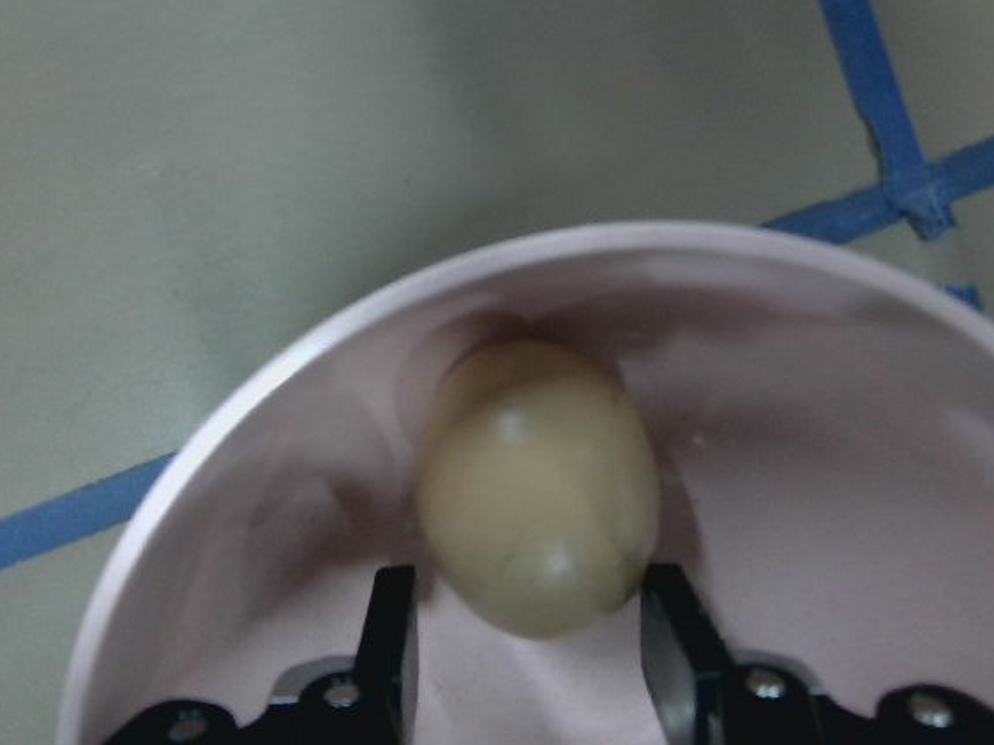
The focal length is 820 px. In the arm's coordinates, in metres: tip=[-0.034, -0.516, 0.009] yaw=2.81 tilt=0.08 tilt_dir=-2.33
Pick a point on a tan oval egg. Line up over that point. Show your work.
Tan oval egg: at (535, 479)
Spot straight below the gripper: (527, 618)
Offset right in the image ≈ 0.000 m
Offset up in the image ≈ 0.032 m
Image right, in the arm's axes = (cos(yaw), sin(yaw)) = (cos(2.81), sin(2.81)) = (-0.946, 0.326)
Image up, in the arm's axes = (-sin(yaw), cos(yaw)) = (-0.326, -0.946)
Move = offset right * image right + offset up * image up = 0.000 * (-0.946, 0.326) + 0.032 * (-0.326, -0.946) = (-0.010, -0.030) m
Goal = tip + move = (-0.034, -0.516) + (-0.010, -0.030) = (-0.044, -0.546) m
Length of the move = sqrt((-0.010)^2 + (-0.030)^2) = 0.032 m
Lined up to begin with (within 0.02 m)? 0.032 >= 0.02, so no
